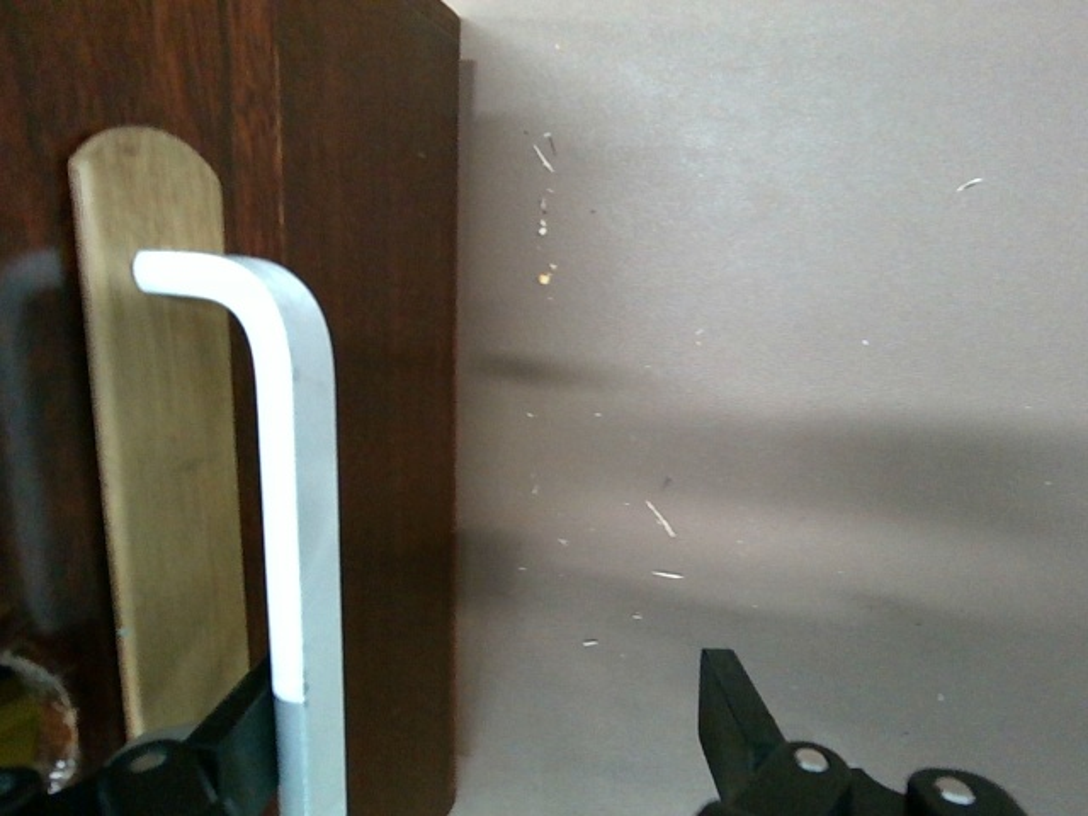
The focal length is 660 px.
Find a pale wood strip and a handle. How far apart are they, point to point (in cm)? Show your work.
Pale wood strip: pixel (160, 425), depth: about 13.3 cm
Handle: pixel (306, 509), depth: about 11.9 cm
Gap in the image plane: about 3.8 cm
Depth gap = 13.3 - 11.9 = 1.4 cm
Distance = sqrt(gap in the image plane^2 + depth gap^2) = sqrt(3.8^2 + 1.4^2) = 4.0 cm
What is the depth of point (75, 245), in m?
0.121
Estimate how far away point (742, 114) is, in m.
0.219
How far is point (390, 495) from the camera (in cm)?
22.1
